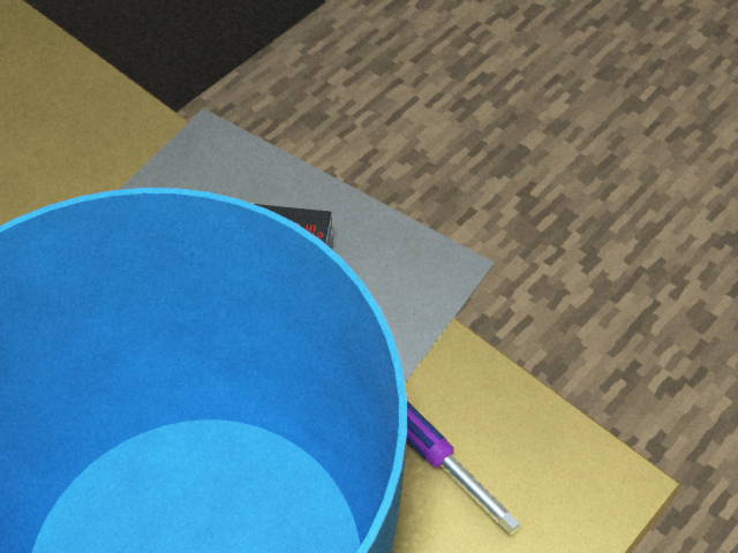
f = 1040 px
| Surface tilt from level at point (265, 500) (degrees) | 0° |
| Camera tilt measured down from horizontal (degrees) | 56° |
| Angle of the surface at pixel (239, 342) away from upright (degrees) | 6° |
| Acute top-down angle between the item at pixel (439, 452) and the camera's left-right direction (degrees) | 49° |
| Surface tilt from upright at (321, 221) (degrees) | 89° |
